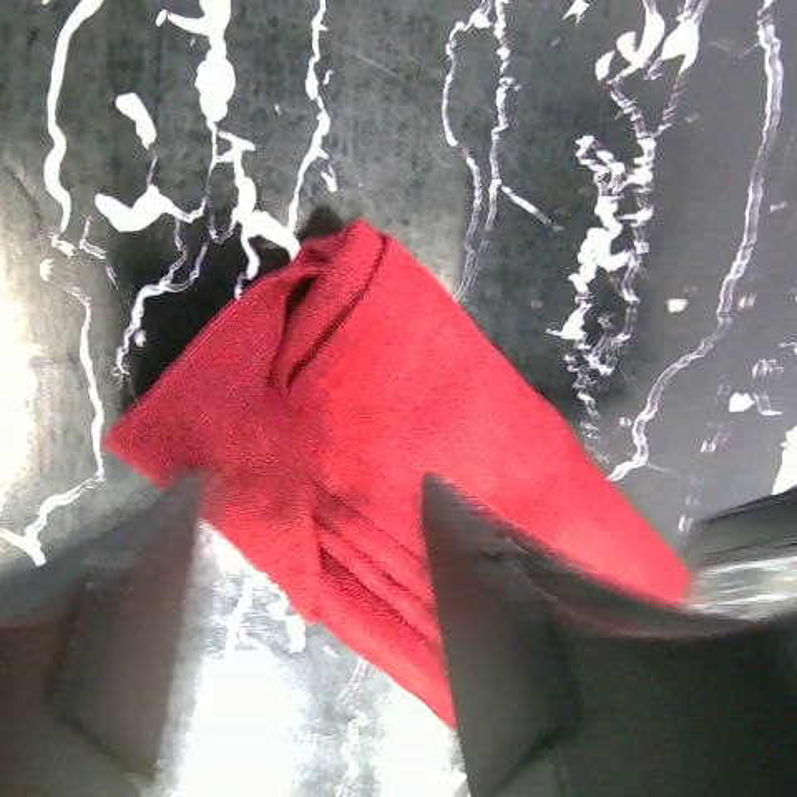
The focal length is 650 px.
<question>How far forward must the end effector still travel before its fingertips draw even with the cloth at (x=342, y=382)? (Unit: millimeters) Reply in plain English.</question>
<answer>20 millimetres.</answer>
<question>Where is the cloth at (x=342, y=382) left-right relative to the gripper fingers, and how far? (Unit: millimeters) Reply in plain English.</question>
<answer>Roughly 7 millimetres to the right.</answer>
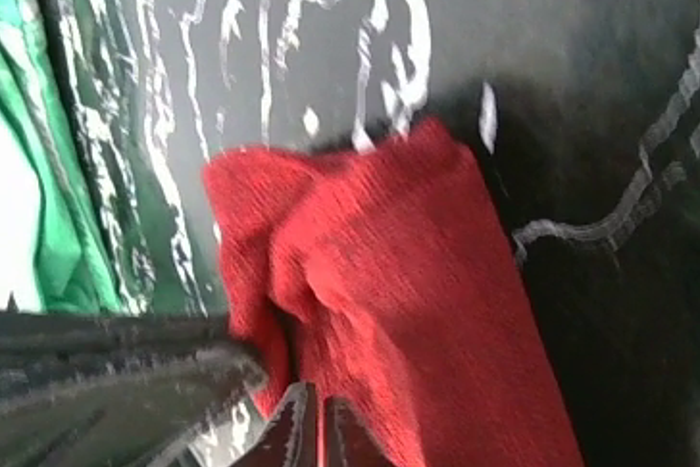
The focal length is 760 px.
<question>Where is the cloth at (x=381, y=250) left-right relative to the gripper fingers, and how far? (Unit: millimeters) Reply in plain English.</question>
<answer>Roughly 11 millimetres to the right.</answer>
